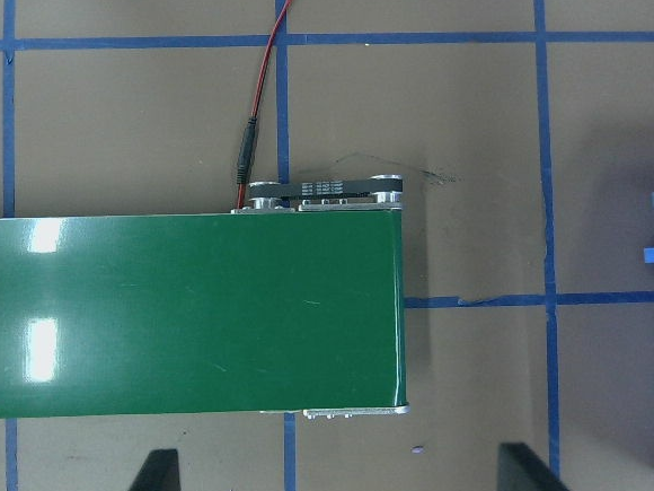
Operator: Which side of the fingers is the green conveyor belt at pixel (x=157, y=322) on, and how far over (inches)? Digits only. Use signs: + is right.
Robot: -4.7
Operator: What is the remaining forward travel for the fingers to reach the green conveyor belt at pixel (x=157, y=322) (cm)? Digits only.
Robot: 23.8
